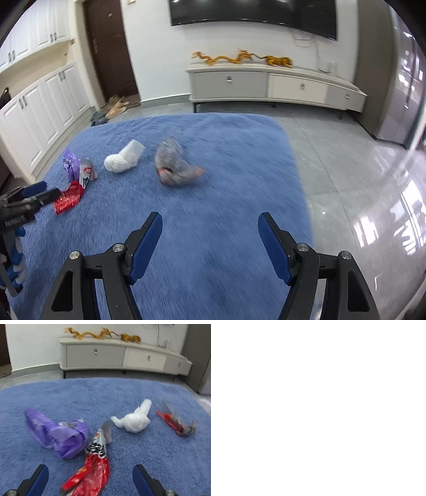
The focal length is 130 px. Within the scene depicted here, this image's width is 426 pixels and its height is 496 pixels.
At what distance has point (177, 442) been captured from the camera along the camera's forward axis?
20.7cm

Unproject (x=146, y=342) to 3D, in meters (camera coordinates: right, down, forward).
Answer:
(0.555, -0.897, 1.544)

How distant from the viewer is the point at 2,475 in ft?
0.386

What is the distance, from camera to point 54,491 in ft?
0.397

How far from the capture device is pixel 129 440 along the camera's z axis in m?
0.195

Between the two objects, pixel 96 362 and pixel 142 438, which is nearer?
pixel 142 438

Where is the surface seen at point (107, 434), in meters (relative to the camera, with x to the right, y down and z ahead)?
(0.003, 0.034, 0.183)

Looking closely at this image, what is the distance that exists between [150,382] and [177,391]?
0.292 feet

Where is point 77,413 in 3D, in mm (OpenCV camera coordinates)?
(-48, 7, 225)

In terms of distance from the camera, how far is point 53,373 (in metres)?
1.376

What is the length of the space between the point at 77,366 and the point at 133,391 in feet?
3.424

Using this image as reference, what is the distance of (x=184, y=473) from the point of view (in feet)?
0.527

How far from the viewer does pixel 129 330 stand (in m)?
1.377

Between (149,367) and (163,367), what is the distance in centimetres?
21.0

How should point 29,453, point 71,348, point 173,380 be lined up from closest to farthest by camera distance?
point 29,453, point 71,348, point 173,380

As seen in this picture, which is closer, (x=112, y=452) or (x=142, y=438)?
(x=112, y=452)

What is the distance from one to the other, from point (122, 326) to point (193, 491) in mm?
1616

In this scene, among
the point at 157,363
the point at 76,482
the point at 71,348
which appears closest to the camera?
the point at 76,482

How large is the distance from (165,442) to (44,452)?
0.189 m

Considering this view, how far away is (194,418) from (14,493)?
35.3 centimetres

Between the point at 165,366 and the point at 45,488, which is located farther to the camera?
the point at 165,366

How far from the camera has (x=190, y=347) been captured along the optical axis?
1574mm

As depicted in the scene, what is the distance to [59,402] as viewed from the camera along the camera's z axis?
0.806 ft
